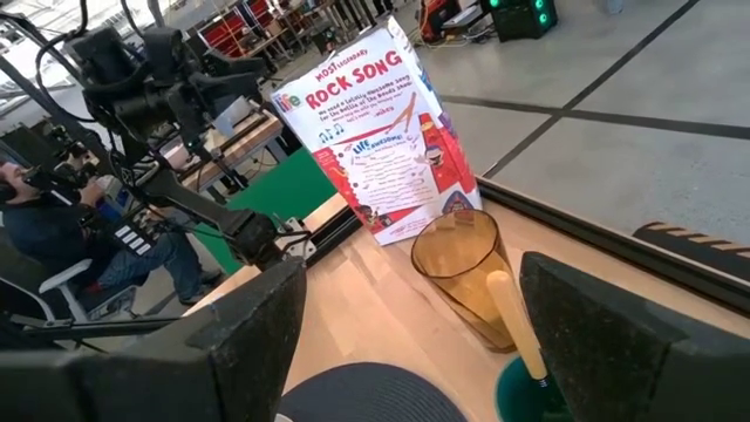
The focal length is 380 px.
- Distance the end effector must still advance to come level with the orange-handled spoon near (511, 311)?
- 15 centimeters.
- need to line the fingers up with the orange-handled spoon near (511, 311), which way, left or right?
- Right.
